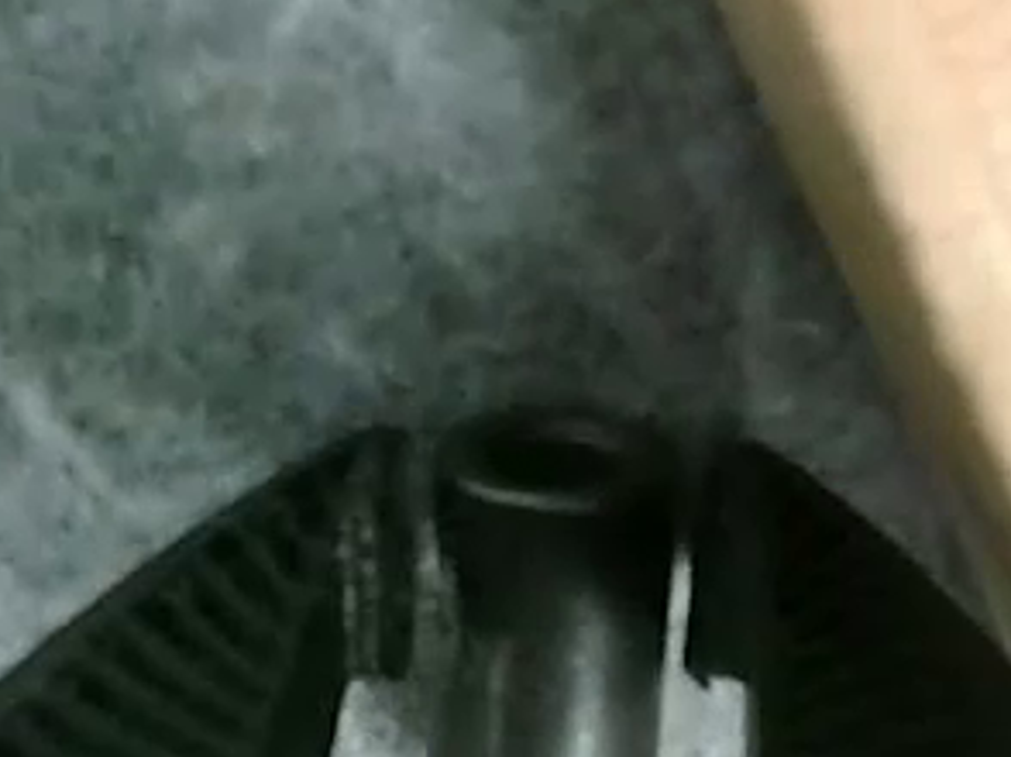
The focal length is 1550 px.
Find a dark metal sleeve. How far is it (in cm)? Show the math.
Location: (555, 504)
Endpoints: (453, 668), (659, 675)
Size in pixels = sqrt((659 - 453)**2 + (675 - 668)**2) = 206 px
Actual size ~ 1.4 cm
Depth = focal length * actual size / size in pixels = 1550 * 1.4 / 206 = 10.5 cm
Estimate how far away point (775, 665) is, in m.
0.095
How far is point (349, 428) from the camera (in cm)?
12.0
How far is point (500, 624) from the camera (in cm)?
10.5
